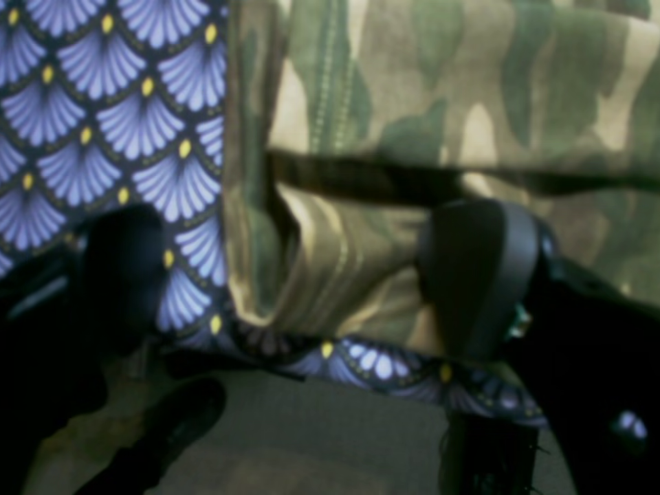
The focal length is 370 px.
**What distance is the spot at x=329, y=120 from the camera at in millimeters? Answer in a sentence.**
The spot at x=329, y=120 sits about 115 mm away.

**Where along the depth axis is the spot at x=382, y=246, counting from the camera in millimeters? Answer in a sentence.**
That's 119 mm.

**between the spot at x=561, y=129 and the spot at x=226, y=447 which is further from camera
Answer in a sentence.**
The spot at x=226, y=447, it's more distant.

